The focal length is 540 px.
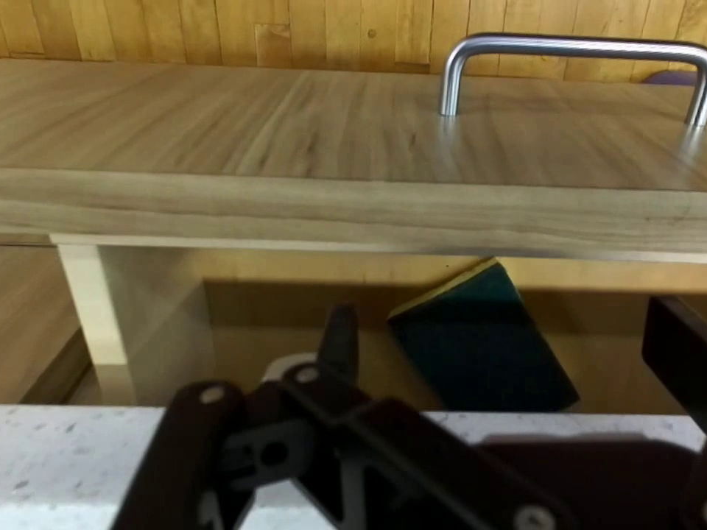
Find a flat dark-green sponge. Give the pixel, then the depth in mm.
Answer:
(481, 346), 284 mm

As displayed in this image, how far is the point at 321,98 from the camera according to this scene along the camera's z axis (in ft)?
0.75

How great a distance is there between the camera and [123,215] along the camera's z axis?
160 millimetres

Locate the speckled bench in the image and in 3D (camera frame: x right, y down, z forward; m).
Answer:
(57,444), at (-0.089, 0.054, 0.171)

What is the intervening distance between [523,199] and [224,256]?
0.18m

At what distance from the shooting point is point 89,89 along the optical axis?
0.23 metres

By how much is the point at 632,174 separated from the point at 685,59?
75 mm

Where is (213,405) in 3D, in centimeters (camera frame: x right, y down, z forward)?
(-2.7, 2.7, 10.6)

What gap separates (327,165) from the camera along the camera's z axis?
16.0 centimetres

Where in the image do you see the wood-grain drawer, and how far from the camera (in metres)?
(365, 211), 0.155 metres

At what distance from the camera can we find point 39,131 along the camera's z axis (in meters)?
0.18

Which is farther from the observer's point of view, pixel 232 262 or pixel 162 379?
pixel 232 262

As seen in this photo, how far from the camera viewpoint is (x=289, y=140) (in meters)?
0.18

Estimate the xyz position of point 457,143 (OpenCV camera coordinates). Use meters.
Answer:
(0.036, -0.042, 0.181)

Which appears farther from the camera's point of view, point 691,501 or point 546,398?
point 546,398

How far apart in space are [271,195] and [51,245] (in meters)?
0.25

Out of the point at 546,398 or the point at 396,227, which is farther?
the point at 546,398

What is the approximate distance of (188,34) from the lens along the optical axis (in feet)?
2.92

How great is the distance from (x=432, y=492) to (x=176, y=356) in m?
0.21

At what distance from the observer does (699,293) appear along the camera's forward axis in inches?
11.15
